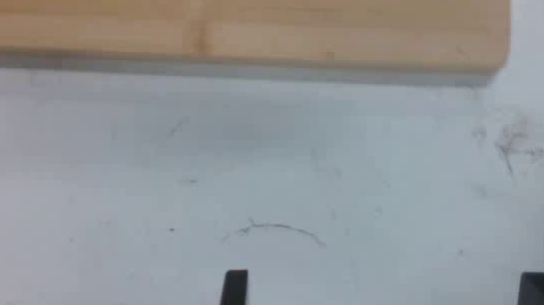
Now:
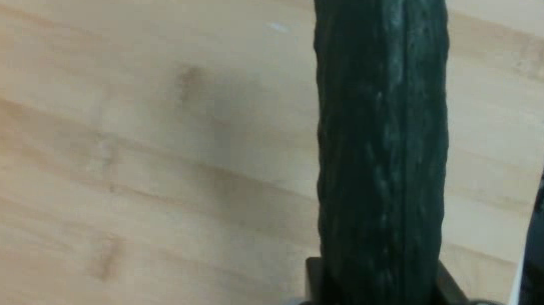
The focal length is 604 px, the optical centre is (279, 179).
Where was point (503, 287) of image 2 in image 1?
out of view
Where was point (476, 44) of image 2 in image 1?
out of view
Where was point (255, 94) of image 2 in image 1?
out of view
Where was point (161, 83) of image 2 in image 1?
out of view
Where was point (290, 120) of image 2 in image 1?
out of view
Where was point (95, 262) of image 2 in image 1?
out of view
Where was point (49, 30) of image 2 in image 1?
out of view
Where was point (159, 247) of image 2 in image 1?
out of view
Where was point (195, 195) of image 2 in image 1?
out of view
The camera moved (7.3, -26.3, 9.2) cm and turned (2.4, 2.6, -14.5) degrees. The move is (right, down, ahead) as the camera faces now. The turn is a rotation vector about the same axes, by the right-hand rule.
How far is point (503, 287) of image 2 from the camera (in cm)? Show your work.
Match in image 1: out of view, so can't triangulate
Depth by eye ≈ 30.4 cm
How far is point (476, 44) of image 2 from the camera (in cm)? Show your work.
Match in image 1: out of view, so can't triangulate
Depth by eye ≈ 31.9 cm
